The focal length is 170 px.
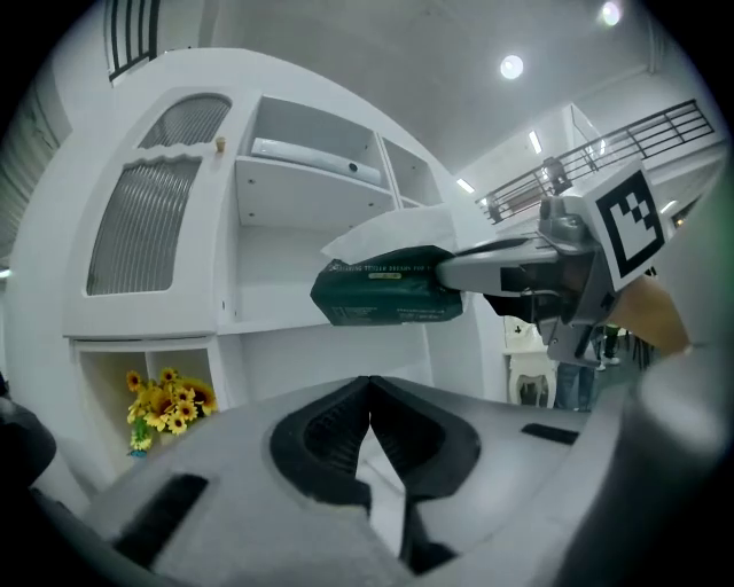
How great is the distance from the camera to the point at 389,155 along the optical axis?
594 mm

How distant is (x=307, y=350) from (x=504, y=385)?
1.560 m

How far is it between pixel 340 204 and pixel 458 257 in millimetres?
406

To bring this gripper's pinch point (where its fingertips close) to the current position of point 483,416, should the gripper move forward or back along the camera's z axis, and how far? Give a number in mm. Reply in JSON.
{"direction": "back", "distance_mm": 59}

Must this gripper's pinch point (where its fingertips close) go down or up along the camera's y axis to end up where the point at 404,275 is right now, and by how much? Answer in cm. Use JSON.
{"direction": "up", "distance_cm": 6.8}

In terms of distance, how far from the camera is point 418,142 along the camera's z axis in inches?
52.88

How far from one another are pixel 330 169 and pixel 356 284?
34.4 cm

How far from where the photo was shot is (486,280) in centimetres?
11.9

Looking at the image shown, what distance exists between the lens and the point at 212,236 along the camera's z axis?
19.4 centimetres

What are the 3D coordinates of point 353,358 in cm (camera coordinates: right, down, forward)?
(-4.6, 21.7, 54.5)

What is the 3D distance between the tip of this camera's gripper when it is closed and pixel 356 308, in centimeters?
7.0

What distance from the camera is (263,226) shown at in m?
0.468

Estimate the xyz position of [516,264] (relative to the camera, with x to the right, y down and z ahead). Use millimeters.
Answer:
(108, -20, 102)

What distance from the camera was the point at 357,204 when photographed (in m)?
0.462

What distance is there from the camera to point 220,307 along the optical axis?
0.220 metres

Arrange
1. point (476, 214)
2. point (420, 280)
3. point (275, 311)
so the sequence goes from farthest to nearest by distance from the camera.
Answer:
point (476, 214) > point (275, 311) > point (420, 280)

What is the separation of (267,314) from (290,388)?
215 mm

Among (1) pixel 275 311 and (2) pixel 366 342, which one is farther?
(2) pixel 366 342

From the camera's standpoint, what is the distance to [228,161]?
21.7 cm

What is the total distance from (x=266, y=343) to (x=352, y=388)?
42.8cm

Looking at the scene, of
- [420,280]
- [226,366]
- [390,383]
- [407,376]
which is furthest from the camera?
[407,376]

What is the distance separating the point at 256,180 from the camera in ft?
0.985

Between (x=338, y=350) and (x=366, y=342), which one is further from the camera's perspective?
(x=366, y=342)

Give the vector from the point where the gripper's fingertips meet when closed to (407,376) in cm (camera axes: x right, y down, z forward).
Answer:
(15.1, 28.6, 53.6)

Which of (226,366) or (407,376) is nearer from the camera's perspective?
(226,366)

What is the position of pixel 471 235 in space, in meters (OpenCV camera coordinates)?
(0.897, -0.490, 1.328)

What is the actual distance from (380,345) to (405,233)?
1.698 ft
